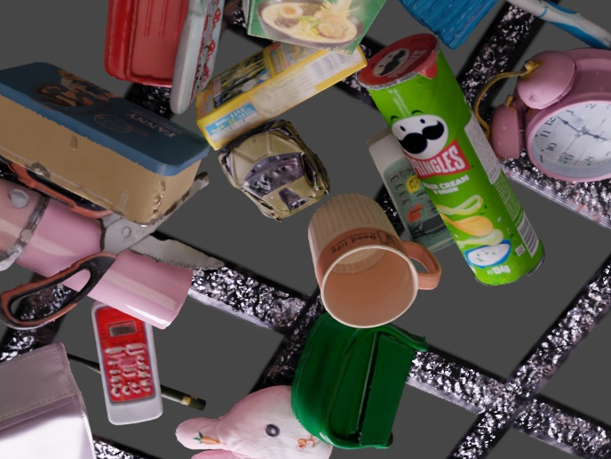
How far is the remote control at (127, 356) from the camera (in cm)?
79.7
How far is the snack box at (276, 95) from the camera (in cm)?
66.6
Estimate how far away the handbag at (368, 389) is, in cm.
80.3
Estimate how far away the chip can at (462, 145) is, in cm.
70.7
